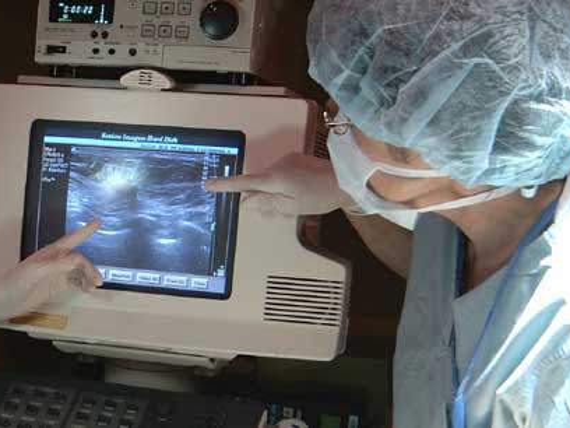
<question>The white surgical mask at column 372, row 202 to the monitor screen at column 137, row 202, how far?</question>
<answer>I'd say 0.30 meters.</answer>
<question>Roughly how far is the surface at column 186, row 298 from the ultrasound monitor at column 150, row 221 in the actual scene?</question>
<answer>My estimate is 0.09 meters.</answer>
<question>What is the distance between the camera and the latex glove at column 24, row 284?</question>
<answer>Somewhere near 1.60 meters.</answer>
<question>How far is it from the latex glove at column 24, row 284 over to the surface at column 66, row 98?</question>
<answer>The distance is about 0.21 meters.</answer>
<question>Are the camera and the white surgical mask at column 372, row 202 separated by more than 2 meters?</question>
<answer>no</answer>
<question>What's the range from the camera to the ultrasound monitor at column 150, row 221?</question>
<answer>It's 1.63 meters away.</answer>
